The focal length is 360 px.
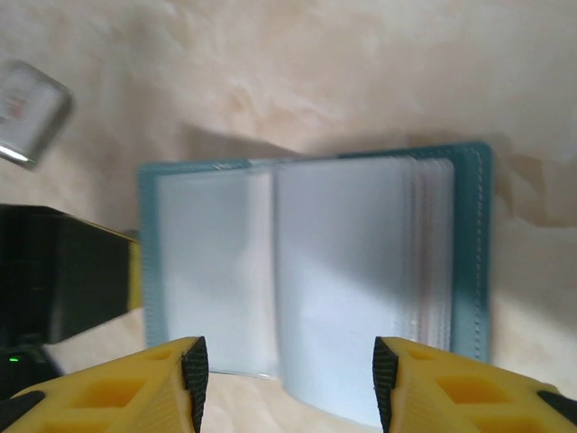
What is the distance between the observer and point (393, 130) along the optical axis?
0.460ft

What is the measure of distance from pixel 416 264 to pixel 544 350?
4.9 cm

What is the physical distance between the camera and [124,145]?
237 mm

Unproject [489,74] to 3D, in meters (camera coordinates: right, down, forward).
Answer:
(0.069, -0.050, 0.121)

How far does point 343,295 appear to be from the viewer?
13.5cm

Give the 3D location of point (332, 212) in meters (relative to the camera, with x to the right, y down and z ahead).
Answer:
(0.017, -0.003, 0.135)

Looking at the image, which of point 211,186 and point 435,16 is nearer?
point 435,16

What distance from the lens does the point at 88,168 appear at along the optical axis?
26.4 cm

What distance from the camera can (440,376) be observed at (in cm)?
6.9

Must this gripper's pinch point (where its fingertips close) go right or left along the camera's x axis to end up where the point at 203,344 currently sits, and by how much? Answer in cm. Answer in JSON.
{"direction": "left", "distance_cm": 2.3}

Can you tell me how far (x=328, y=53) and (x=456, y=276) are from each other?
105 millimetres

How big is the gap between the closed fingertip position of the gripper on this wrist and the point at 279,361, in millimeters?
71

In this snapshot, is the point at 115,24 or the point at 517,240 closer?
the point at 517,240

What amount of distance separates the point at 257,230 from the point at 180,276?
46 millimetres

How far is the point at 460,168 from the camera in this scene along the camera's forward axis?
0.125 meters

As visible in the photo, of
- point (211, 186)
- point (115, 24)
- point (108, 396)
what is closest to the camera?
point (108, 396)

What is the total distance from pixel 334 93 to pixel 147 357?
0.408 feet

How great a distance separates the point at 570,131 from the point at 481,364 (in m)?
0.084

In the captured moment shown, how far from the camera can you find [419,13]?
13.2cm

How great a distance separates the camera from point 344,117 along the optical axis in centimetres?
15.1

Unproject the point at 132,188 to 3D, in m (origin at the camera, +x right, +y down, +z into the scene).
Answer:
(-0.104, -0.021, 0.235)

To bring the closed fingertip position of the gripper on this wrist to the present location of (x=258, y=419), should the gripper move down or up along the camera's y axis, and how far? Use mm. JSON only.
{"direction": "down", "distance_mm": 70}

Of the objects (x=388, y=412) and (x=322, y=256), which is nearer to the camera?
(x=388, y=412)

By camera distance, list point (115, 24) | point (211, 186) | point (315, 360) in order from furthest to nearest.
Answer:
point (115, 24)
point (211, 186)
point (315, 360)

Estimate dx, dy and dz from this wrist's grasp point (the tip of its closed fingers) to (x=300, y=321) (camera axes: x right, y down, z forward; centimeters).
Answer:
(0.4, 0.6, 5.2)

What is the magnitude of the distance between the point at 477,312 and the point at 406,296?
2.5cm

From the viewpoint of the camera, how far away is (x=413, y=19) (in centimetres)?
13.4
